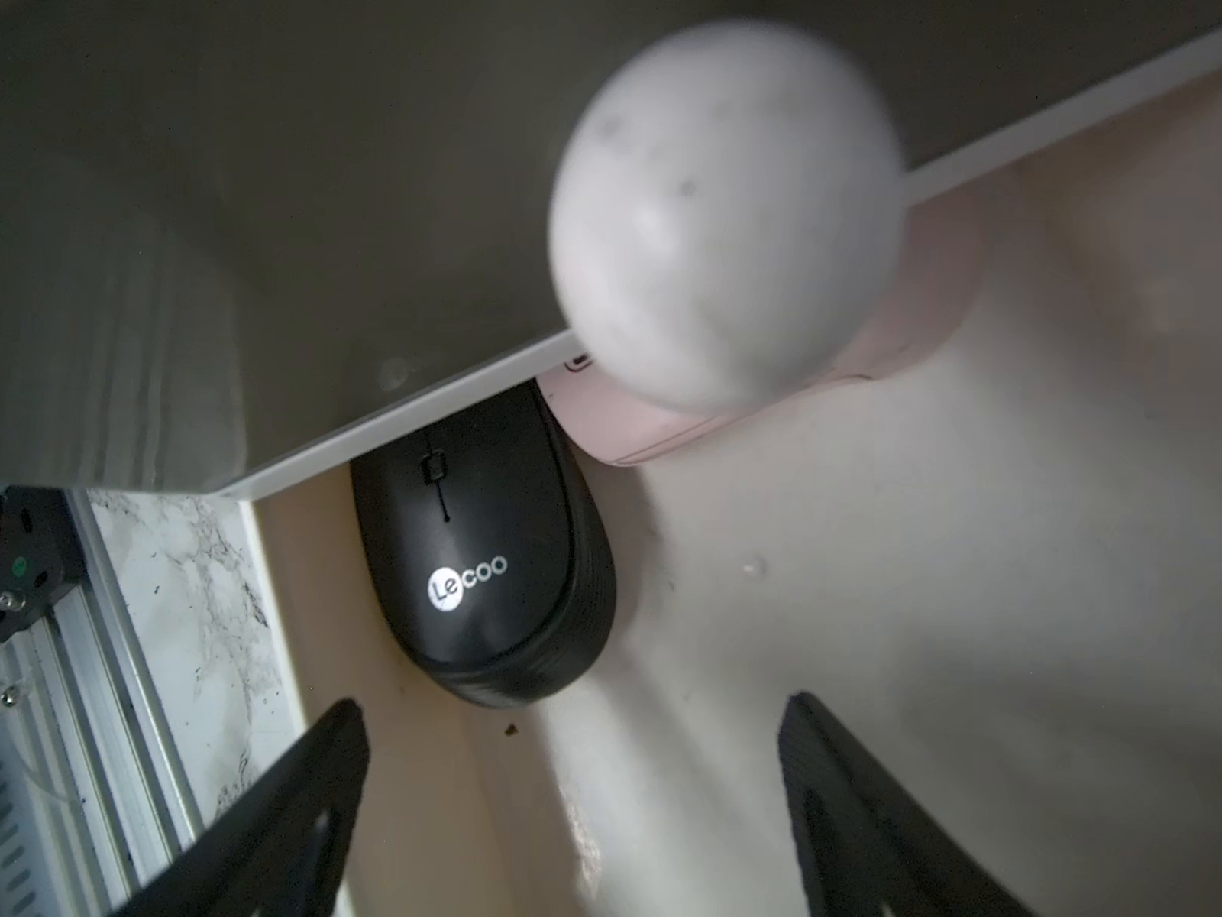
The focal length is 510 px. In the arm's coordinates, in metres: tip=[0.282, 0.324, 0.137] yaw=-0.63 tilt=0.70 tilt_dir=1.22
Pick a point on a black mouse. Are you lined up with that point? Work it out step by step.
Black mouse: pixel (487, 549)
Spot straight below the gripper: (632, 643)
Gap right in the picture ≈ -0.030 m
Gap up in the picture ≈ 0.033 m
Picture right, in the arm's axes = (cos(yaw), sin(yaw)) = (cos(-0.63), sin(-0.63)) = (0.808, -0.589)
Picture up, in the arm's axes = (-sin(yaw), cos(yaw)) = (0.589, 0.808)
Move = gap right * picture right + gap up * picture up = -0.030 * (0.808, -0.589) + 0.033 * (0.589, 0.808) = (-0.005, 0.044) m
Target = tip + move = (0.282, 0.324) + (-0.005, 0.044) = (0.277, 0.368) m
Distance to move = sqrt((-0.005)^2 + 0.044^2) = 0.044 m
Lined up (within 0.02 m)? 0.044 >= 0.02, so no
